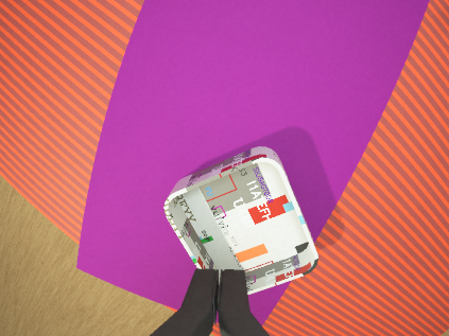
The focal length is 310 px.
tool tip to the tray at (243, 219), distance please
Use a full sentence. Distance from the claw tips to the tray is estimated at 0.229 meters.
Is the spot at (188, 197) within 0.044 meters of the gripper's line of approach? No.
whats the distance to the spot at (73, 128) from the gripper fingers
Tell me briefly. The spot at (73, 128) lies roughly 0.292 meters from the fingertips.
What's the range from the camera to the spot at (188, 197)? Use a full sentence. The spot at (188, 197) has a depth from the camera of 0.348 meters.
